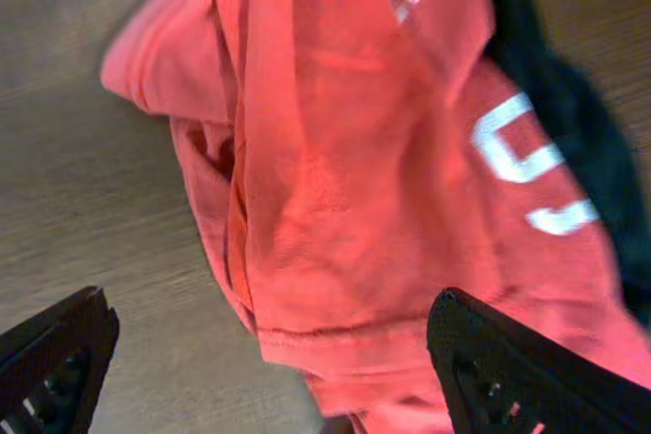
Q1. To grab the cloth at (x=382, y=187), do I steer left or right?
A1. To reach the cloth at (x=382, y=187), the hand has to go right.

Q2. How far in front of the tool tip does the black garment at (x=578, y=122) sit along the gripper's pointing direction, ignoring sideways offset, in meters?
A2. The approach-axis offset between the TCP and the black garment at (x=578, y=122) is 0.079m.

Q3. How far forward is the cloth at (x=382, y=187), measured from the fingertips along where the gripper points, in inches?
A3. Ignoring sideways offset, the cloth at (x=382, y=187) is ahead of the fingertips along the gripper's pointing direction by 2.6in.

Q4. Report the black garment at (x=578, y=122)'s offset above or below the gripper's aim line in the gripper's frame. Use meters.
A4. The TCP, moving up or down in the tool frame to center on the black garment at (x=578, y=122), needs to go 0.042m up.

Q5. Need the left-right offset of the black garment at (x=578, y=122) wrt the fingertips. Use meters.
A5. The left/right displacement of the black garment at (x=578, y=122) relative to the tool tip is 0.118m right.

